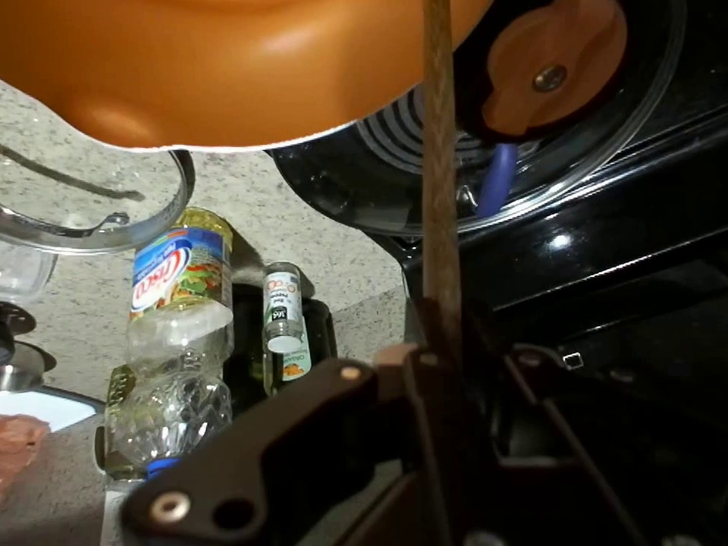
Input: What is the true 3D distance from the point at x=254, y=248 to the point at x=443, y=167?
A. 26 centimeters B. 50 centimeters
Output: B
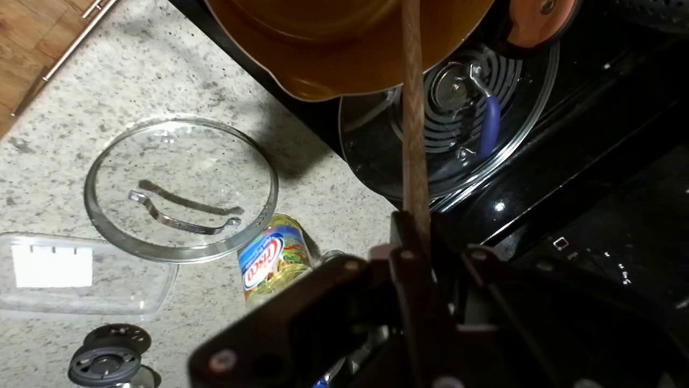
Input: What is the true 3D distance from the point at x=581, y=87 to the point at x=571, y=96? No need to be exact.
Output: 2 centimeters
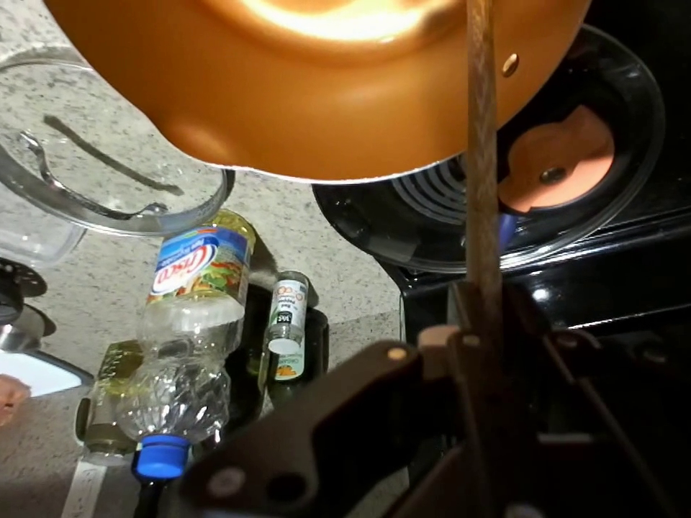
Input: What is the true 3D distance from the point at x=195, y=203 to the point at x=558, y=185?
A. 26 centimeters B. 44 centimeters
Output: B
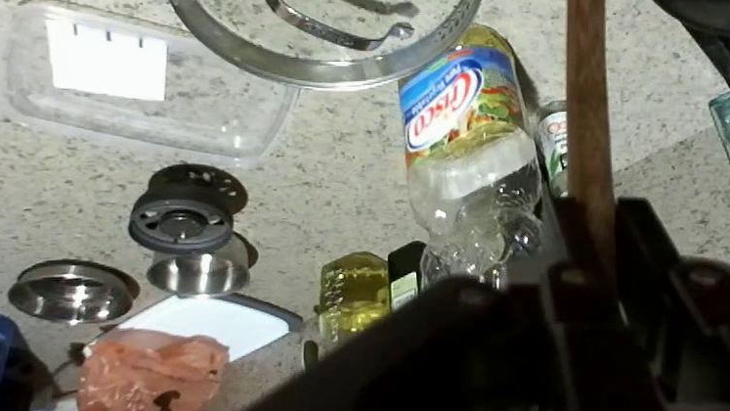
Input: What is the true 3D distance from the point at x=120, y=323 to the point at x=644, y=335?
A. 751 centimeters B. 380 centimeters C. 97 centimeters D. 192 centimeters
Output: C
